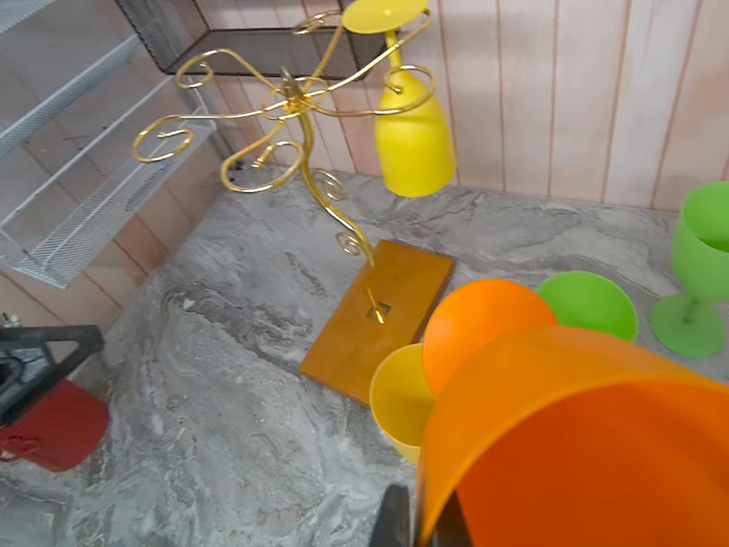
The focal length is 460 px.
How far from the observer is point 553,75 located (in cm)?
54.7

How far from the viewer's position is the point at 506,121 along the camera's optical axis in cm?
62.6

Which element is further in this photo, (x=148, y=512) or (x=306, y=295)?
(x=306, y=295)

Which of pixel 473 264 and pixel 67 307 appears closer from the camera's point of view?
pixel 473 264

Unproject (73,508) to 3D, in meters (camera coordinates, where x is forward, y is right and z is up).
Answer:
(0.599, -0.344, -0.262)

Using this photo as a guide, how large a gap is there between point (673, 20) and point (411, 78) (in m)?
0.30

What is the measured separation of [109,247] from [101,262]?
0.03m

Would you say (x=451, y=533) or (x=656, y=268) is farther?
(x=656, y=268)

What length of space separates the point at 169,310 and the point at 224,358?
15.5 cm

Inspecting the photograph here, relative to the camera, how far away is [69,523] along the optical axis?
23.13 inches

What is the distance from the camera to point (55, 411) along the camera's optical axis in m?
0.59

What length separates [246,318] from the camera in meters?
0.69

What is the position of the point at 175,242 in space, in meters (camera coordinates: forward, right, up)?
(0.890, -0.348, 0.056)

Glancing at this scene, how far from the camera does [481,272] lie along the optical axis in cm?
61.6

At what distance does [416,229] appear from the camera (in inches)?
27.46

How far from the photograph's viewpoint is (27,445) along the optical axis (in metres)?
0.58

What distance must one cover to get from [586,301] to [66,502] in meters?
0.64

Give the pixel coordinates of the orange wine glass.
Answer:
(665, 518)
